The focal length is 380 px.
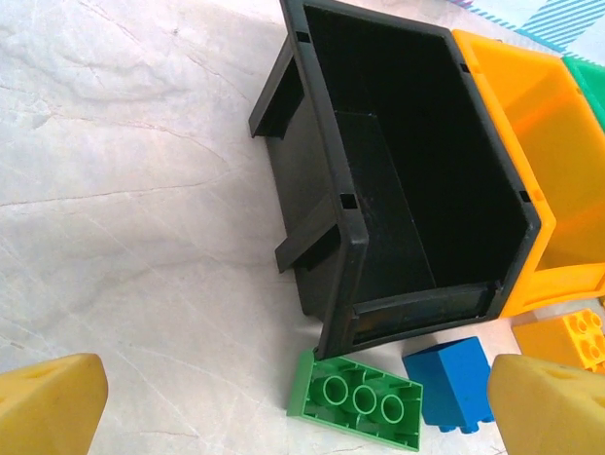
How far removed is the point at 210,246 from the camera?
0.21 meters

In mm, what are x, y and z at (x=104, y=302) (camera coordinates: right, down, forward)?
(-92, 35, 175)

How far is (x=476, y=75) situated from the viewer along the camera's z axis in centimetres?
23.7

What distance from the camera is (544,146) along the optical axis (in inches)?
12.14

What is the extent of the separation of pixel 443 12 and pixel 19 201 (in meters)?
0.44

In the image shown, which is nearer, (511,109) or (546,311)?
(546,311)

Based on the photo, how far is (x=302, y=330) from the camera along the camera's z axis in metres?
0.21

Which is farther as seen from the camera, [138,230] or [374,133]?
[374,133]

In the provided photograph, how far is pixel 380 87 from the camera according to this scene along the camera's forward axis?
10.76 inches

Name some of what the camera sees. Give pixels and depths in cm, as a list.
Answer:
- black bin (309,249): 18.3 cm

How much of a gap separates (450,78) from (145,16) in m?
0.20

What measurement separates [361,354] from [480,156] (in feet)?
0.43

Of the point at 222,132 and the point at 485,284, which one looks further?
the point at 222,132

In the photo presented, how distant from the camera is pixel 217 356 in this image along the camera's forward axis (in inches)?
7.30

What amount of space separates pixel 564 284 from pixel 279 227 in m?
0.19

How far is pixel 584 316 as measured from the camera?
249 millimetres

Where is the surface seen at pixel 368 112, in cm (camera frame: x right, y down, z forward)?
(5.1, -8.9, 29.7)

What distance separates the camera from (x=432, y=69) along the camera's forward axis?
251 millimetres
